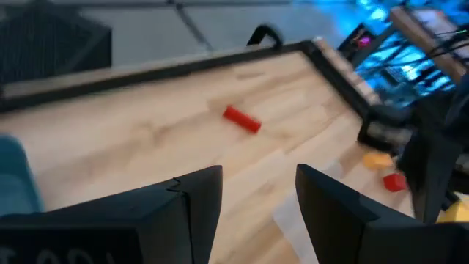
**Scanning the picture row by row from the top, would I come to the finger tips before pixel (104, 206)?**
yes

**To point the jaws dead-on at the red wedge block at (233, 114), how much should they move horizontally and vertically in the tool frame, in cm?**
1.8 centimeters to the left, 6.7 centimeters down

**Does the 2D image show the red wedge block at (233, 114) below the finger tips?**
no

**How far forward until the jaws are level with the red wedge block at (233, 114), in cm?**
35.3 centimeters

